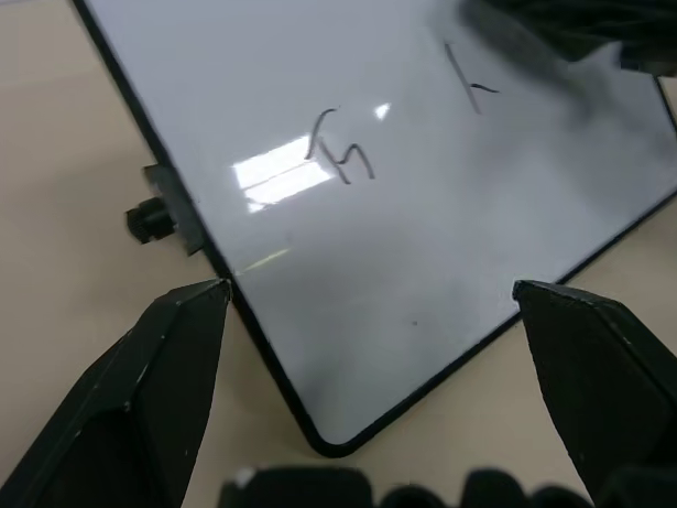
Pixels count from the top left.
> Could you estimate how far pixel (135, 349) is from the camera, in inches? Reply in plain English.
From the lens, pixel (135, 349) is about 2.6 in away.
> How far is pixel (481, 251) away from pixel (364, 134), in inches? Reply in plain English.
The distance from pixel (481, 251) to pixel (364, 134) is 2.8 in.
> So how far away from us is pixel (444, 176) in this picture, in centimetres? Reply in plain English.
The distance from the camera to pixel (444, 176) is 18.5 cm.
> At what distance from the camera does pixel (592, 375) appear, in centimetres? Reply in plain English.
The z-distance from the camera to pixel (592, 375) is 7.4 cm.
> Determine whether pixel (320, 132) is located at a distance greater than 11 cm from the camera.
Yes
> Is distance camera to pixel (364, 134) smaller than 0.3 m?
Yes
